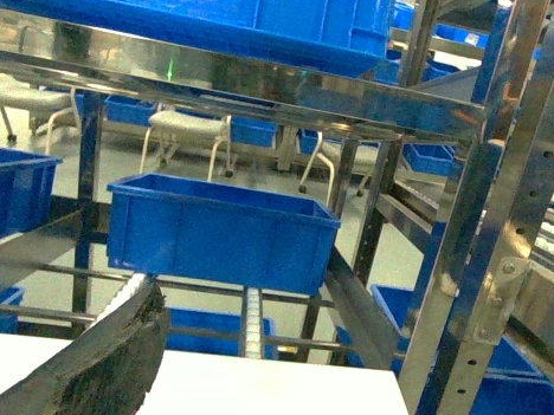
The conveyor seen at <502, 198> is how far from the camera?
(A) 80.7 centimetres
(B) 56.9 centimetres
(C) 114.3 centimetres
B

which one is more distant the spot at <365, 335> or the spot at <169, 27>
(A) the spot at <169, 27>
(B) the spot at <365, 335>
B

Guess how far the spot at <219, 57> is from the lens.
(A) 79.0 centimetres
(B) 45.3 centimetres
(C) 137.9 centimetres
(D) 240.8 centimetres
B

How far from the camera would you say the spot at <551, 151> is?
(A) 53.5 centimetres
(B) 34.6 centimetres
A

Give me the direct distance from the spot at <466, 212> to the conveyor seen at <502, 198>.
(A) 7.8 centimetres
(B) 13.8 centimetres
A

In this picture, how far from the camera is the spot at <510, 82>?
(A) 25.1 centimetres
(B) 47.6 centimetres
B

I'd like the distance from the camera to the spot at <220, 404>.
(A) 34.9 centimetres
(B) 51.2 centimetres
B

